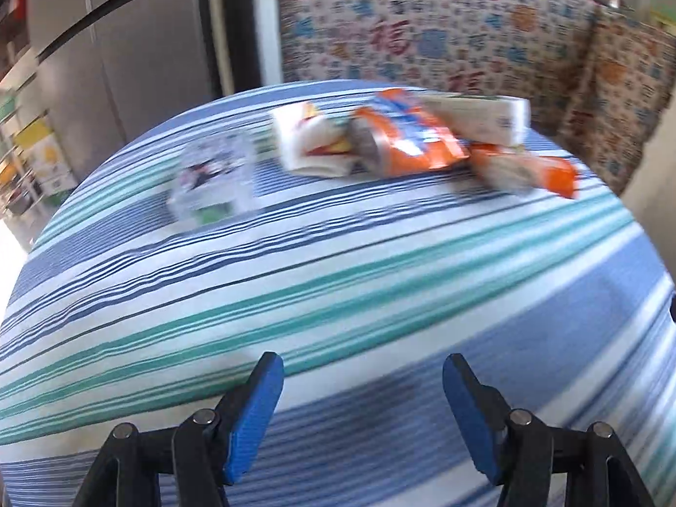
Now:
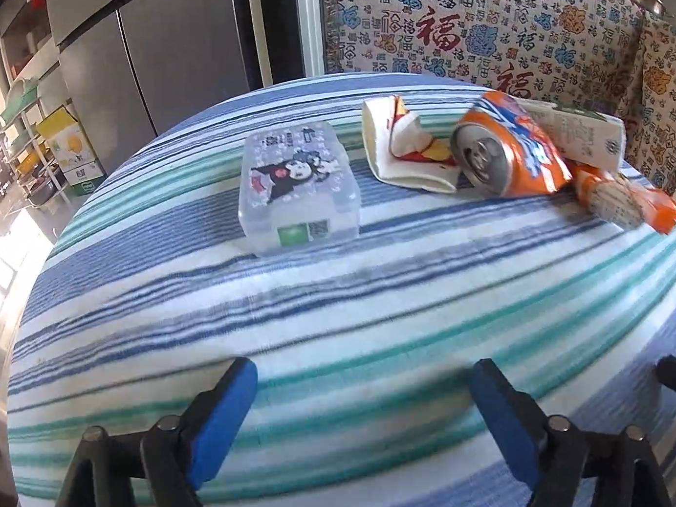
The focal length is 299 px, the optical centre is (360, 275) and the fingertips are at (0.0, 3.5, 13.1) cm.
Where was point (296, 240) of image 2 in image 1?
[211, 219]
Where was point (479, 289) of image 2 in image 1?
[353, 249]
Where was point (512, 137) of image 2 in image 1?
[391, 124]
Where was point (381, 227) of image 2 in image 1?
[280, 207]
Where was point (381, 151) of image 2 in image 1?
[290, 148]
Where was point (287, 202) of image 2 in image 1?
[201, 190]
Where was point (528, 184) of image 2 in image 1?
[407, 162]
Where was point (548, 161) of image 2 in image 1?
[432, 142]
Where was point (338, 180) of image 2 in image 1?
[240, 171]
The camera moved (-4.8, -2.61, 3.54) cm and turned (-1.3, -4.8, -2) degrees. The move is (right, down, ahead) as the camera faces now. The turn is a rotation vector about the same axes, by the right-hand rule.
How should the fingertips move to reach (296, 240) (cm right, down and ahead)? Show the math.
Same point in image 1: (211, 219)
Lens distortion: too large to triangulate
Depth ~ 14.7 cm
Right of the camera = (x - centre x) * depth / focal length = (296 - 360) * 14.7 / 299 = -3.1 cm
Down from the camera = (y - centre y) * depth / focal length = (240 - 275) * 14.7 / 299 = -1.7 cm
From the fingertips = (right, down, depth) - fingertips = (-3.1, -1.7, 14.7) - (0.0, 3.5, 13.1) = (-3.1, -5.2, 1.6) cm
Would the fingertips close on that exact spot? no
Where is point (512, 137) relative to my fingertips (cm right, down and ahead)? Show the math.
Same point in image 1: (391, 124)
Lens distortion: too large to triangulate
Depth ~ 14.5 cm
Right of the camera ~ 8.8 cm
Down from the camera ~ -8.0 cm
From the fingertips = (right, down, depth) - fingertips = (8.8, -8.0, 14.5) - (0.0, 3.5, 13.1) = (8.8, -11.5, 1.4) cm
Would the fingertips close on that exact spot? no
